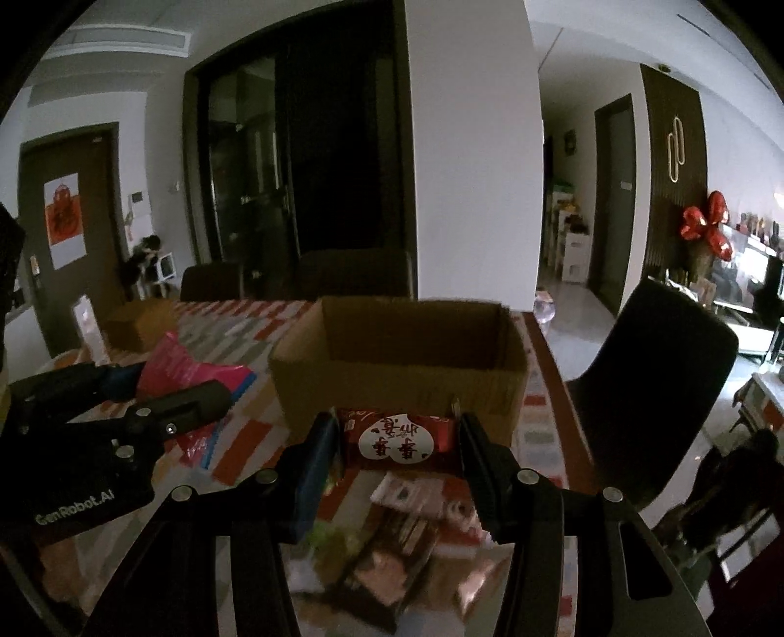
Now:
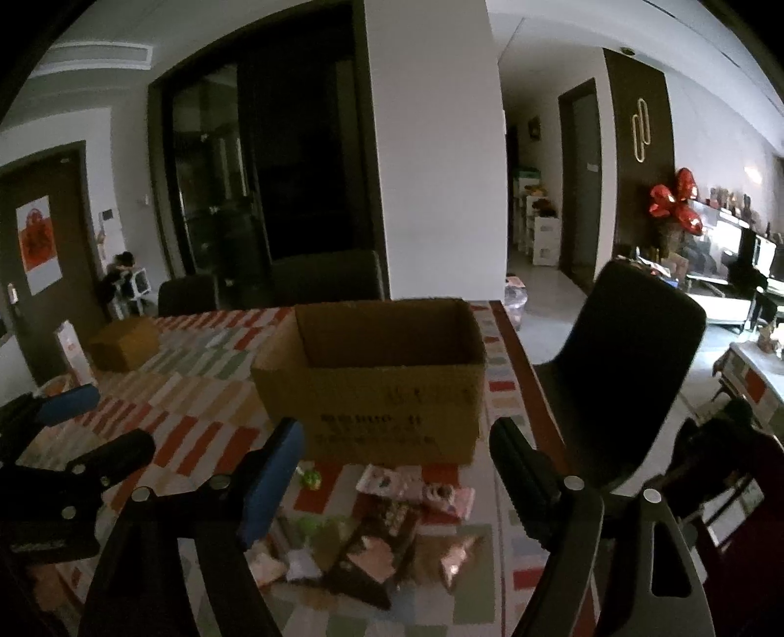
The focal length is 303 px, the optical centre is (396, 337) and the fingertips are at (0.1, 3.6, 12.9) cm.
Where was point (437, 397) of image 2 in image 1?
[472, 403]
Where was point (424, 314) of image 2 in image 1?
[461, 317]
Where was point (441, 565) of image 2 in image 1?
[457, 591]
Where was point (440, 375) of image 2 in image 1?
[477, 381]
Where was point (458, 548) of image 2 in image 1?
[477, 573]
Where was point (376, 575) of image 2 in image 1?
[384, 596]
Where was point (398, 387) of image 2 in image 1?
[429, 390]
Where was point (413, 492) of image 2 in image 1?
[432, 507]
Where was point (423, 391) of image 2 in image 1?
[457, 396]
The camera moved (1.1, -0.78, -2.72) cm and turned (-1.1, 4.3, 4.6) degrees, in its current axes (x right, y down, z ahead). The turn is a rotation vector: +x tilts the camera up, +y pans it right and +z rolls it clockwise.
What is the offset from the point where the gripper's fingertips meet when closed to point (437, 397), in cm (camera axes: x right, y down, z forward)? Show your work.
Same point in image 1: (472, 403)
Lens distortion: too large to triangulate
Estimated depth ~ 27.0 cm
Right of the camera = (x - centre x) * depth / focal length = (437 - 396) * 27.0 / 303 = 3.7 cm
Down from the camera = (y - centre y) * depth / focal length = (397 - 337) * 27.0 / 303 = 5.3 cm
From the fingertips = (right, down, depth) - fingertips = (3.7, 5.3, 27.0) - (0.1, 3.6, 12.9) = (3.6, 1.7, 14.1) cm
Is that point where the fingertips would close? no
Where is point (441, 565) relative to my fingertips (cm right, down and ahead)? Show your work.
Same point in image 1: (457, 591)
Lens distortion: too large to triangulate
Estimated depth ~ 19.7 cm
Right of the camera ~ 3.7 cm
Down from the camera ~ 18.9 cm
From the fingertips = (right, down, depth) - fingertips = (3.7, 18.9, 19.7) - (0.1, 3.6, 12.9) = (3.6, 15.3, 6.8) cm
Is that point where the fingertips would close? no
